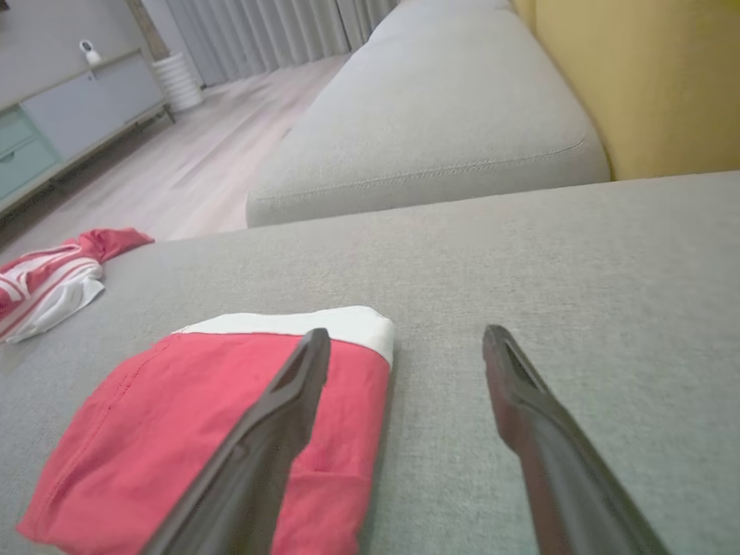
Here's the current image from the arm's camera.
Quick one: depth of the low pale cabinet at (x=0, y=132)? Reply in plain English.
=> Roughly 1.931 meters from the viewpoint.
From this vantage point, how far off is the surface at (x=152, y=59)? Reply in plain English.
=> Depth: 3.071 meters.
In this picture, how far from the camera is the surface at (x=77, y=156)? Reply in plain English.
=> 2.277 meters from the camera.
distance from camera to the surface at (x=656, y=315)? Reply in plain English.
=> About 0.204 meters.
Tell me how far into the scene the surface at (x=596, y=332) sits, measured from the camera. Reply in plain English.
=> Roughly 0.207 meters.
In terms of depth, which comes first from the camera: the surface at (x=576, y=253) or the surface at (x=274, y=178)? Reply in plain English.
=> That would be the surface at (x=576, y=253).
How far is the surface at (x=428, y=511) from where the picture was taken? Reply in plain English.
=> Estimated at 0.163 meters.
